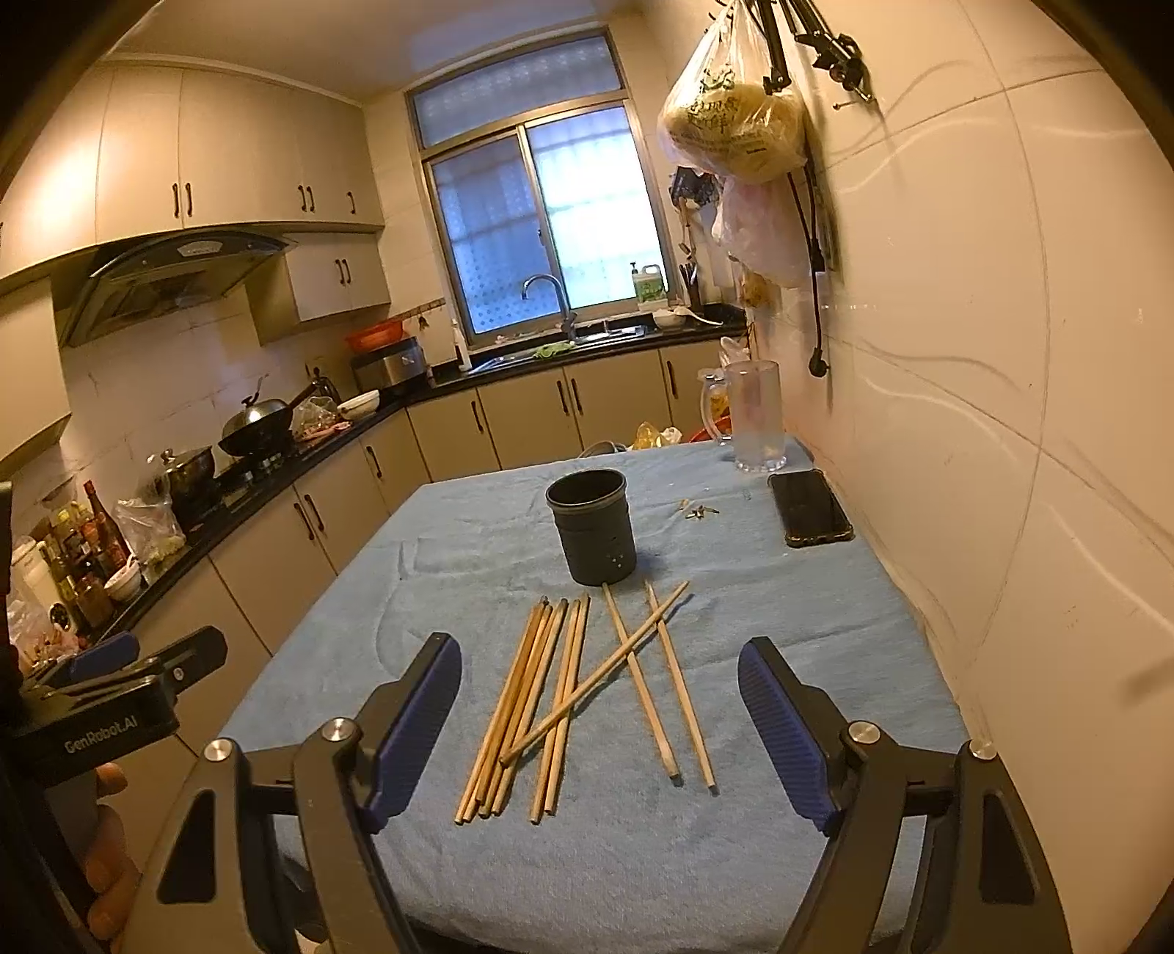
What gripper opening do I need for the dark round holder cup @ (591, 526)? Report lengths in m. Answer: Probably around 0.071 meters.
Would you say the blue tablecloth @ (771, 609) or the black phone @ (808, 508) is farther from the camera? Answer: The black phone is deeper.
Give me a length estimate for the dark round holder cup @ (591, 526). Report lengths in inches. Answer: It measures roughly 4.8 inches.
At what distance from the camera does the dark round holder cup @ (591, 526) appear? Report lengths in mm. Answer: 430 millimeters or so.
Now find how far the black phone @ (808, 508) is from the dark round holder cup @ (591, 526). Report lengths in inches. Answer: About 10.2 inches.
